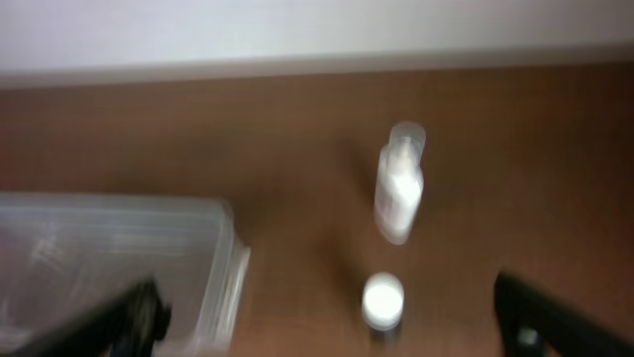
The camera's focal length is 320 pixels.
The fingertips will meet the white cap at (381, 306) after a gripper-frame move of 0.05 m right, 0.11 m down and 0.10 m forward.
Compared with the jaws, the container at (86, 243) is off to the left.
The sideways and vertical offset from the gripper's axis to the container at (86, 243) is 0.30 m left and 0.18 m down.
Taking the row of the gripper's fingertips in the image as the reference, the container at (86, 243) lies above it.
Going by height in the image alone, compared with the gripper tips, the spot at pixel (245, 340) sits lower.
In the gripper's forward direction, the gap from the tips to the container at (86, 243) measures 0.27 m.
